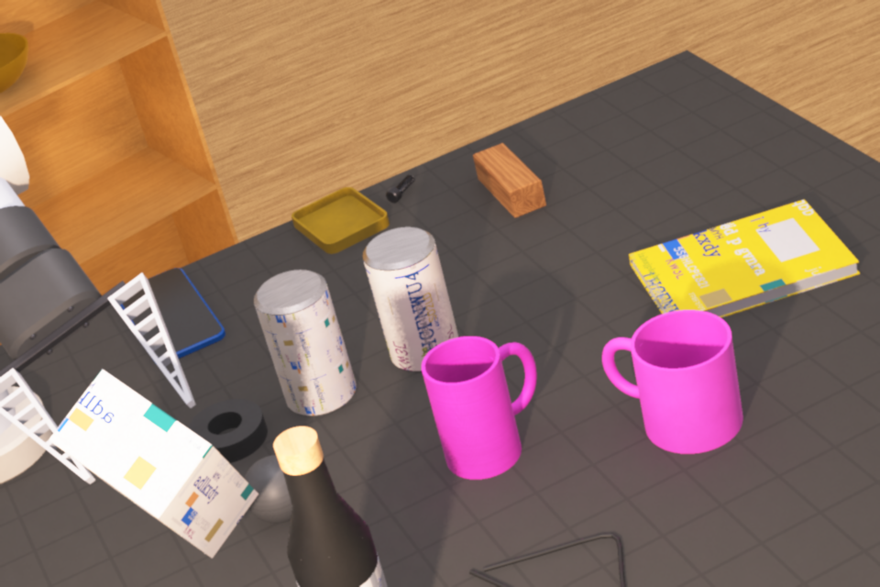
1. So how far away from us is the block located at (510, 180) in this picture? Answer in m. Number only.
1.77
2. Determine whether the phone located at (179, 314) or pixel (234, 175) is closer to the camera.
phone located at (179, 314)
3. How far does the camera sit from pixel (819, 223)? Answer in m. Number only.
1.62
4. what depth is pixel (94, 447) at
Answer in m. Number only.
1.17
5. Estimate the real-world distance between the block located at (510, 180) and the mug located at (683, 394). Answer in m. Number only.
0.45
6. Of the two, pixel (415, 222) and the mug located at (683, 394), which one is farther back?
pixel (415, 222)
